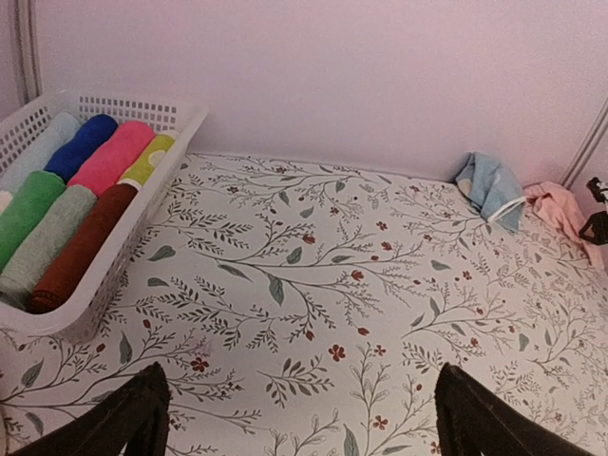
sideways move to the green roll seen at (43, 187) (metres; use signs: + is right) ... -0.267
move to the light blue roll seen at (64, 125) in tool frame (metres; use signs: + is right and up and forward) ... (-0.321, 0.059, 0.302)
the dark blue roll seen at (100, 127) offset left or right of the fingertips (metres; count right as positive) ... -0.266
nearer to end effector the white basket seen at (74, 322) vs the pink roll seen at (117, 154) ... white basket
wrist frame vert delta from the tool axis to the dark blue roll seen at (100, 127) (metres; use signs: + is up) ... 0.047
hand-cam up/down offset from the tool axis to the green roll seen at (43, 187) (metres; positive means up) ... 0.009
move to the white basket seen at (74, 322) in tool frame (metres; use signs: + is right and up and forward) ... (-0.137, -0.033, 0.052)
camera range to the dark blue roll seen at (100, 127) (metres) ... 0.357
